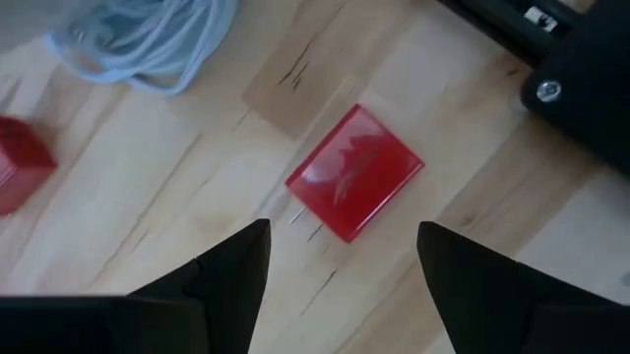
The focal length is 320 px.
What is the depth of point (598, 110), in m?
0.138
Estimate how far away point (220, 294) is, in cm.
6.4
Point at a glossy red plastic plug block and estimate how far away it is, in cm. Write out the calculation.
Position in the image: (359, 166)
Edges: (316, 214), (391, 132)
Apparent size = √((391 - 316)² + (214 - 132)²) = 111 px
Actual size ≈ 5.8 cm
Depth = focal length · actual size / apparent size = 320 · 5.8 / 111 = 16.7 cm
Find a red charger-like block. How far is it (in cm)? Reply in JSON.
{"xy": [27, 162], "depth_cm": 20.3}
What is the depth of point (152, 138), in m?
0.208
